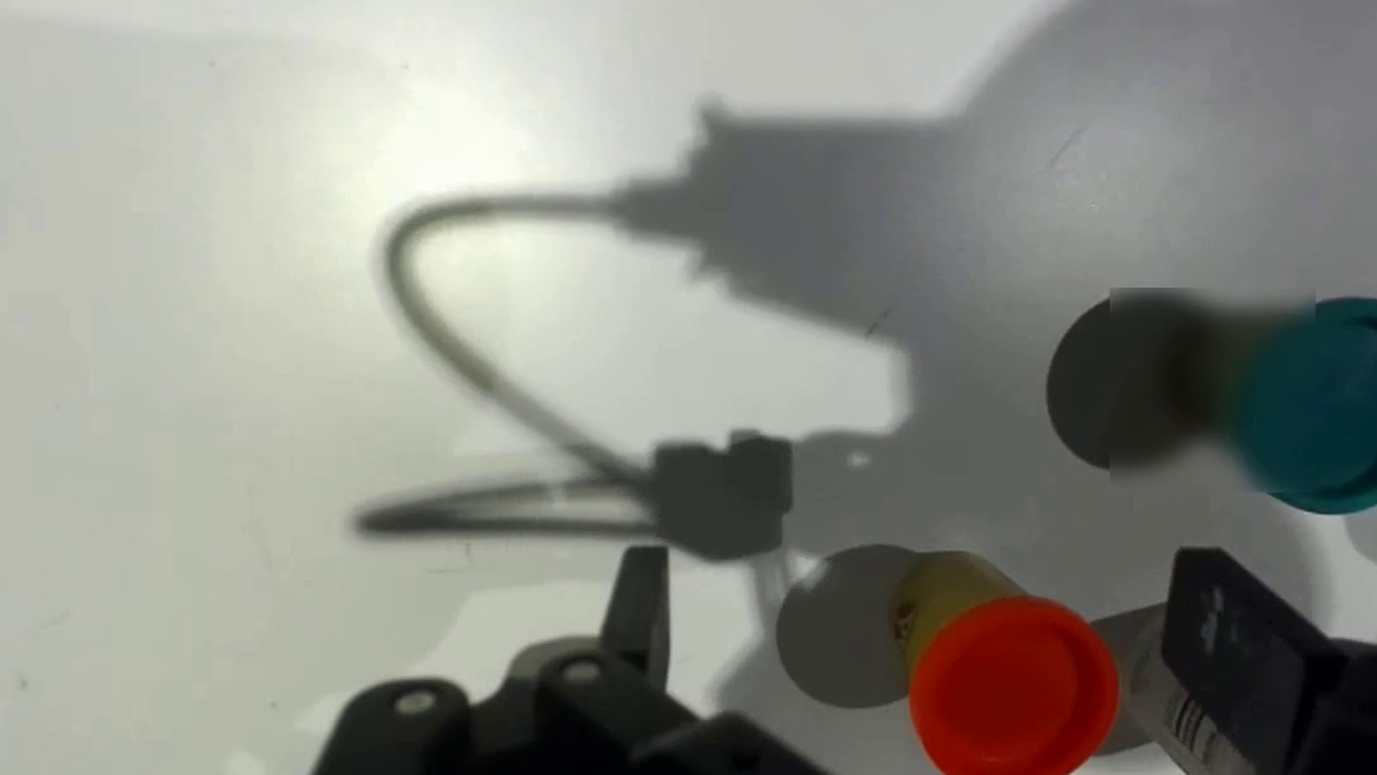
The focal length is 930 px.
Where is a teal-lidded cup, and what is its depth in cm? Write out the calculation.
Location: (1316, 383)
Opposite edges: (1306, 309), (1334, 513)
Apparent size = sqrt((1334 - 1306)^2 + (513 - 309)^2) = 206 px
Actual size: about 5.0 cm
Distance = focal length * actual size / apparent size = 930 * 5.0 / 206 = 22.6 cm
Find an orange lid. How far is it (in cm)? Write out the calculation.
Location: (1016, 689)
Opposite edges: (912, 683), (1118, 697)
Apparent size = sqrt((1118 - 912)^2 + (697 - 683)^2) = 206 px
Actual size: about 5.1 cm
Distance = focal length * actual size / apparent size = 930 * 5.1 / 206 = 23.0 cm
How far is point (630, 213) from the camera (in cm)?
24.2
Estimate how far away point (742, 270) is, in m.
0.25
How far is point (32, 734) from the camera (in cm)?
26.4
